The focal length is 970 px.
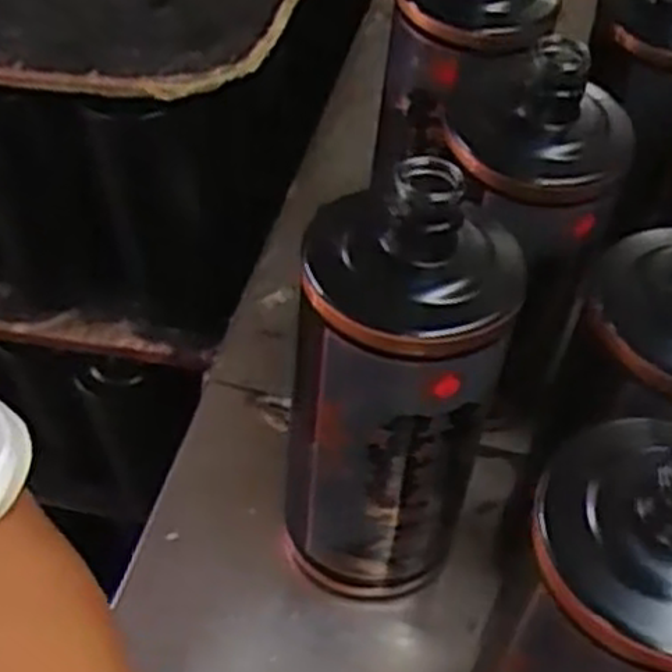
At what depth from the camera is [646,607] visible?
249 millimetres

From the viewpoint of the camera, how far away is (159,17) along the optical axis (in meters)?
0.57

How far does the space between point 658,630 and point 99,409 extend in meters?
0.52

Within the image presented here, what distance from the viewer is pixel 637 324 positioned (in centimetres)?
32.8

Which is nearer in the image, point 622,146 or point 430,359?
point 430,359

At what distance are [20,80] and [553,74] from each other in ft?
0.95

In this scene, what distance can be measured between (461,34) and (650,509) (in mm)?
270

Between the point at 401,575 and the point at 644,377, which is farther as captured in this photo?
the point at 401,575

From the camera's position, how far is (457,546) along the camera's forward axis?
458 millimetres

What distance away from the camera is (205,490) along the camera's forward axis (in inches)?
18.58

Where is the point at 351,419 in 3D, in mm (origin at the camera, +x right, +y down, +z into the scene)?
(6, 30, 352)

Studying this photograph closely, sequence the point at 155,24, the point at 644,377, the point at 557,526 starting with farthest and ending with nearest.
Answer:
the point at 155,24 > the point at 644,377 > the point at 557,526

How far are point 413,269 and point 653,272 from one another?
8.9 cm

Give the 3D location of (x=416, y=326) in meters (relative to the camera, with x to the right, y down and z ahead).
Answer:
(0.027, -0.003, 0.319)

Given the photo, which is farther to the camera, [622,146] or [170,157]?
[170,157]

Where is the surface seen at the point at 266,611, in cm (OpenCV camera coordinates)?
(-3.1, 12.2, 42.9)

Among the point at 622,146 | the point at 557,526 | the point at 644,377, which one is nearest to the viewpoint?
the point at 557,526

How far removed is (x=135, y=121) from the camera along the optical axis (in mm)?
574

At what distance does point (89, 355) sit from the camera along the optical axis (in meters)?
0.70

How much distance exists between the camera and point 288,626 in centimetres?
42.3

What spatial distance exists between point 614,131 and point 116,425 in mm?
420

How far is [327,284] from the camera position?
33.0 cm

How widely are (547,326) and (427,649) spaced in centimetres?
15.6
